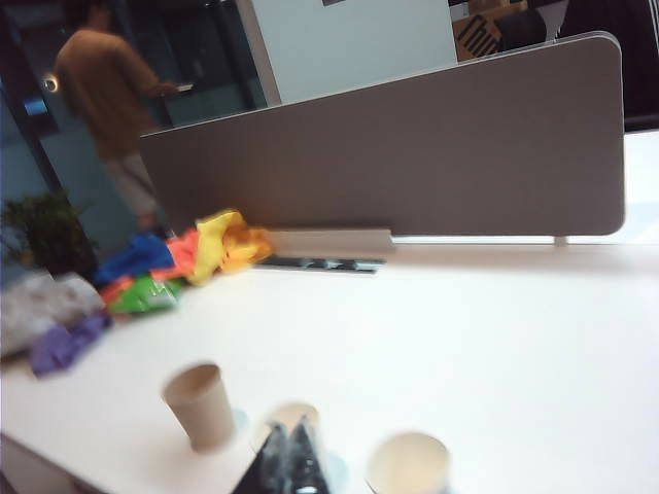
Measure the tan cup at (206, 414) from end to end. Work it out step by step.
Real span ≈ 10.3 cm
Edges: (184, 370), (221, 444)
Apparent span = √((221 - 184)² + (444 - 370)²) = 83 px
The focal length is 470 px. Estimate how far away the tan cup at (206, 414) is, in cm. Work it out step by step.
Depth = focal length × real span / apparent span = 470 × 10.3 / 83 = 58.3 cm
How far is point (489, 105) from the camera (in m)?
0.797
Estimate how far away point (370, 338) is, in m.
0.732
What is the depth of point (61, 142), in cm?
291.3
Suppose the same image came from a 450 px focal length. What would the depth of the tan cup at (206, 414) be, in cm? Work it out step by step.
Depth = focal length × real span / apparent span = 450 × 10.3 / 83 = 55.8 cm
